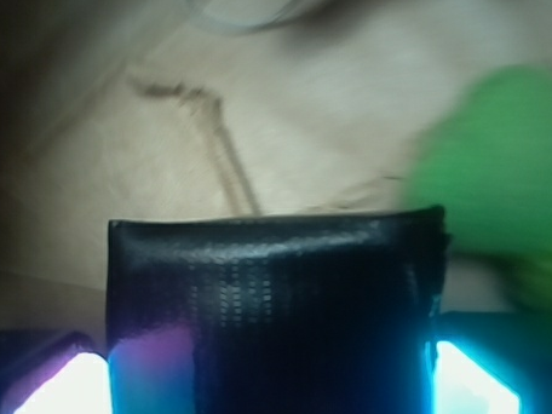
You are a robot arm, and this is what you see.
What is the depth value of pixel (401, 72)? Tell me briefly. Its depth is about 96 mm.
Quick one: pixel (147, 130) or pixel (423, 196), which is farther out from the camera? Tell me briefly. Pixel (147, 130) is more distant.
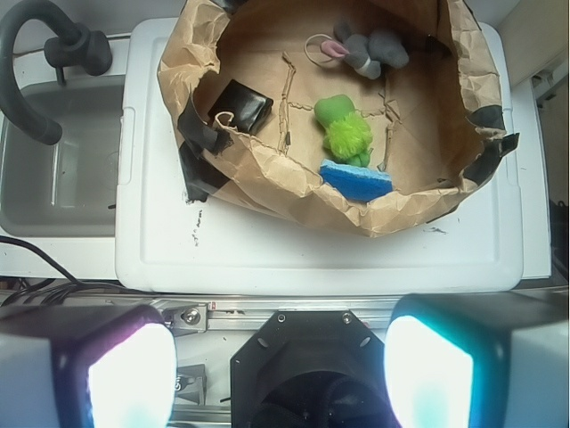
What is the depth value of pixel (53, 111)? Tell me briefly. Its depth is about 321 mm.
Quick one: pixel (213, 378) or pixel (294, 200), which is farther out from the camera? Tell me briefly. Pixel (213, 378) is more distant.
